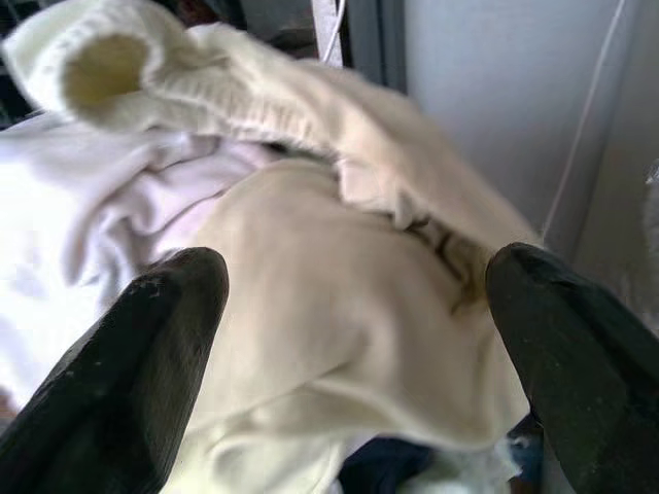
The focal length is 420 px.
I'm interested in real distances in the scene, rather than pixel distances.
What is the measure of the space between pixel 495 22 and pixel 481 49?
0.138ft

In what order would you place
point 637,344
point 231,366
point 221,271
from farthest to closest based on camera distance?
point 231,366 → point 221,271 → point 637,344

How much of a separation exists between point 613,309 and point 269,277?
0.102 meters

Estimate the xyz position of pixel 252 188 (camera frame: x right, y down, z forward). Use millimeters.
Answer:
(-31, -23, 161)

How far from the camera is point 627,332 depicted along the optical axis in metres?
0.063

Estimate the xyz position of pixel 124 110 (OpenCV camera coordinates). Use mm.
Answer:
(-78, -51, 153)

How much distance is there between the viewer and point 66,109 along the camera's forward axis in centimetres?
13.8

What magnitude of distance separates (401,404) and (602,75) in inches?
26.17

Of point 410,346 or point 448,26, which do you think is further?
point 448,26

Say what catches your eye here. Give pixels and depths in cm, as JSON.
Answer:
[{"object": "cream garment", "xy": [340, 328], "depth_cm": 13.8}]

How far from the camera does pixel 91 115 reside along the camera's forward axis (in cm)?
14.6

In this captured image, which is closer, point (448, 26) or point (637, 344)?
point (637, 344)

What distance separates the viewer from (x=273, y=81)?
0.155 meters

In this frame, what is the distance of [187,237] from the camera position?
0.160m

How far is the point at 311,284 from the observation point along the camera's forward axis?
14.3cm

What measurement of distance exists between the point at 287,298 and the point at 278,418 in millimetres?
38

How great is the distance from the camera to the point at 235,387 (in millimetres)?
133

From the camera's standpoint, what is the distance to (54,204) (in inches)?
6.24
